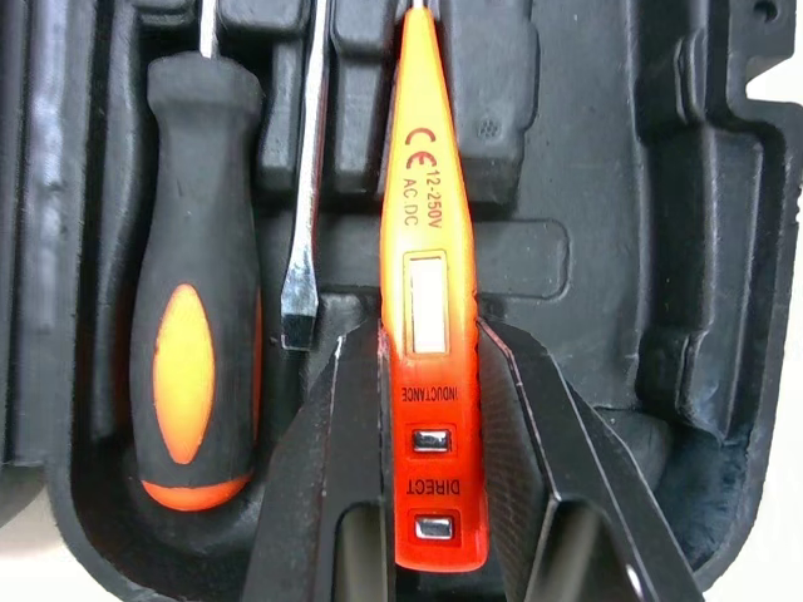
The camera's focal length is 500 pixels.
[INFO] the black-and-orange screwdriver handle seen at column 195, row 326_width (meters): 0.02
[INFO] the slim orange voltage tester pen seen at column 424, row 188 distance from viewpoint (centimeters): 10
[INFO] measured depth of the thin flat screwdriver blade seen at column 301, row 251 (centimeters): 10
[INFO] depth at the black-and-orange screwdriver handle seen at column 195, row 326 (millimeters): 95
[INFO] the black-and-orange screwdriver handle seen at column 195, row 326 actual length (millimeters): 90
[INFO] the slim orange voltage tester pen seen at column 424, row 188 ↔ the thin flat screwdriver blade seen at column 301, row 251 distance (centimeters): 3
